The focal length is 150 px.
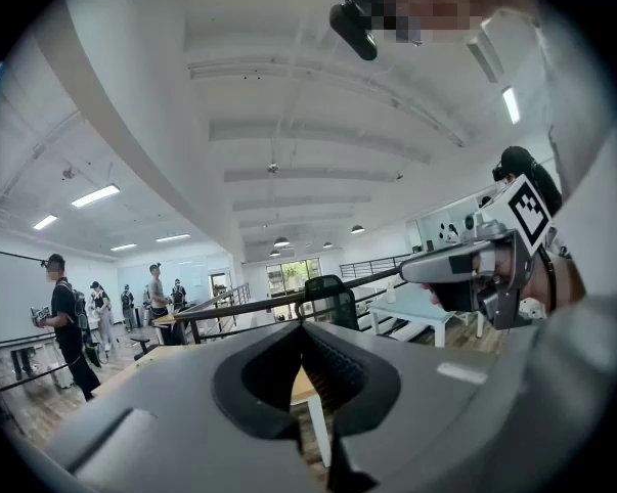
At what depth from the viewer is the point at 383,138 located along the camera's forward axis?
3.15m

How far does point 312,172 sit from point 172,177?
374.7cm

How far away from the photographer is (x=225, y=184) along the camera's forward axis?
3701mm

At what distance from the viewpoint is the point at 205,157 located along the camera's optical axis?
6.884 feet

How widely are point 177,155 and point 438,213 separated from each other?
837.3 centimetres

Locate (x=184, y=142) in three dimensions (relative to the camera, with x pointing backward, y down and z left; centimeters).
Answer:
(-127.0, -120.3, 140.2)

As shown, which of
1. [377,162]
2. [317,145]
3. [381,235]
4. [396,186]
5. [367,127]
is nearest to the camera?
[367,127]

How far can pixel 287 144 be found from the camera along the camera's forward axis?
2.96 meters

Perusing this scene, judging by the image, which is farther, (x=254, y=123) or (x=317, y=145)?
(x=317, y=145)

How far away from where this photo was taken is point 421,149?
362.3 cm

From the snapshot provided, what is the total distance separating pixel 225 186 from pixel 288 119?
2.51 m

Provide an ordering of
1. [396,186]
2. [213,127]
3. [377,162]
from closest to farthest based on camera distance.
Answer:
1. [213,127]
2. [377,162]
3. [396,186]

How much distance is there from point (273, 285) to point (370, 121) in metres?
7.40

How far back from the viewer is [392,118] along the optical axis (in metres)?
2.49

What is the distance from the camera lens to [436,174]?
4.18 meters

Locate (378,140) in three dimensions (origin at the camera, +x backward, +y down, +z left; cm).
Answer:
(-320.0, -260.6, -171.9)

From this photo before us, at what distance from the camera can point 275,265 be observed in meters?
7.71

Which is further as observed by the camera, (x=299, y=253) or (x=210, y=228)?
(x=299, y=253)

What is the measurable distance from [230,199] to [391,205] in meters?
6.16

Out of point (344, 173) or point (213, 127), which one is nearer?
point (213, 127)

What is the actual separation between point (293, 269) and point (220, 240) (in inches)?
188.29

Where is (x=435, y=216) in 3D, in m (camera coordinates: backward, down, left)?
(-5.724, -1.359, -5.637)

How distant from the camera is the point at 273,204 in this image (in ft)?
17.25
